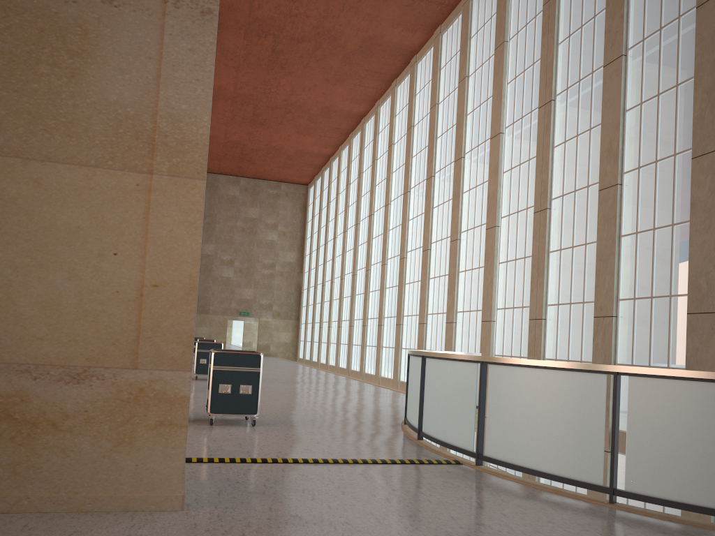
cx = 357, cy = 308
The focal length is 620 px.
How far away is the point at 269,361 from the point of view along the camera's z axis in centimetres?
4874

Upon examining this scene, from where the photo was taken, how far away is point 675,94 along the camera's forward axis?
48.4ft

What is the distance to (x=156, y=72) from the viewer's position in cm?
662

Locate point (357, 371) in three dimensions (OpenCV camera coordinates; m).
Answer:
(0.02, 4.07, 39.79)

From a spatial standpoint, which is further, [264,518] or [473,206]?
[473,206]

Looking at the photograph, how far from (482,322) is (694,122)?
10788 mm

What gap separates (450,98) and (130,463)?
25423 mm

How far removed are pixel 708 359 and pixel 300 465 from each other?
363 inches

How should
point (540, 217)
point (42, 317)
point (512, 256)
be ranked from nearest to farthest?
1. point (42, 317)
2. point (540, 217)
3. point (512, 256)

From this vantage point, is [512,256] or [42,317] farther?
[512,256]

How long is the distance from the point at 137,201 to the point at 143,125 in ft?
2.69

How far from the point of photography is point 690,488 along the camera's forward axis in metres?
7.24

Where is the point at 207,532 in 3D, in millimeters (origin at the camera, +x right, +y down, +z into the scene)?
(-1407, 2108, 5803)

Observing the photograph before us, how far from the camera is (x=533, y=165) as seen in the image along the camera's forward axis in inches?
817

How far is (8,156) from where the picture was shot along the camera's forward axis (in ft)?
20.4

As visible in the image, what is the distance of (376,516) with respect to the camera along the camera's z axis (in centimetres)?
671

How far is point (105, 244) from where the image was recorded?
6425 mm

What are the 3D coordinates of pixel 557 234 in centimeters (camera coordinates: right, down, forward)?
(619, -230, 1911)

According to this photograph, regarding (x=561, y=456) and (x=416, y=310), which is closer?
(x=561, y=456)

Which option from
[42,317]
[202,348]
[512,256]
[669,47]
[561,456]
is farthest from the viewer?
[202,348]

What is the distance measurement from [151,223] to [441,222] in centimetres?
2266

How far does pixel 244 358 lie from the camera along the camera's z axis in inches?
504

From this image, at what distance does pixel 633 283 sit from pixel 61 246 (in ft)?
45.0
